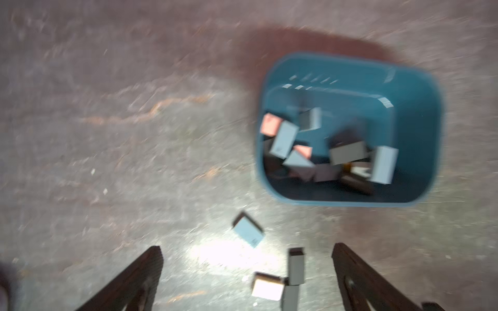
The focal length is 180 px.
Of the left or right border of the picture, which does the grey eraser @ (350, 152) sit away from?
left
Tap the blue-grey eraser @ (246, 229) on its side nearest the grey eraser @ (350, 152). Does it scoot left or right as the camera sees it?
left
